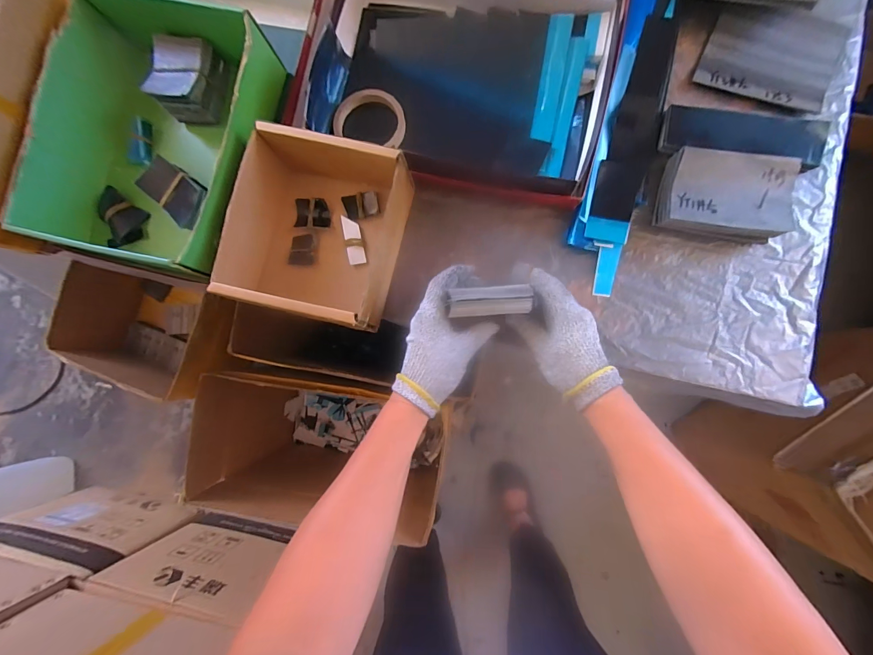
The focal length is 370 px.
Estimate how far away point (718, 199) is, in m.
0.405
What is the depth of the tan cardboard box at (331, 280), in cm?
44.4
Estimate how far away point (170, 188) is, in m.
0.455
